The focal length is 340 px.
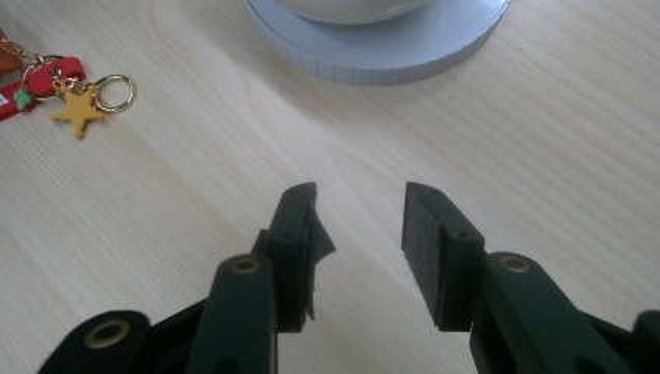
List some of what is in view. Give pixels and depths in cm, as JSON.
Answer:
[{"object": "gold star charm", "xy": [75, 111], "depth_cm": 18.5}]

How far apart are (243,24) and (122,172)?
110 millimetres

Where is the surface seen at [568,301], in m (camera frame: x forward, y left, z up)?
(0.059, -0.042, -0.020)

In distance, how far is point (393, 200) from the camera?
173 millimetres

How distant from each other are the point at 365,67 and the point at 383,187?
0.064 metres

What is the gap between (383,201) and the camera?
0.566ft

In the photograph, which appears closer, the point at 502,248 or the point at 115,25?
the point at 502,248

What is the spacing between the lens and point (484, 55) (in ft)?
0.634

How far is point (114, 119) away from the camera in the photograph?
0.188 metres

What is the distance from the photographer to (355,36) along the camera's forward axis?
7.18 inches

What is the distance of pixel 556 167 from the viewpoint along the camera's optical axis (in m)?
0.176

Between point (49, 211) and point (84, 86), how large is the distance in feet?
0.235

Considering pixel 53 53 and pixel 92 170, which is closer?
pixel 92 170

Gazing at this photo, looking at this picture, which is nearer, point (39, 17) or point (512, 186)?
point (512, 186)

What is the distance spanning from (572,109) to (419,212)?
0.150 metres

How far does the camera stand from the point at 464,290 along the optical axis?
0.076m

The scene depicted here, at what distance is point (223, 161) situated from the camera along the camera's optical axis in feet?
0.590

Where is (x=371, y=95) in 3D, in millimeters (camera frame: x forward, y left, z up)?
(188, -23, 51)
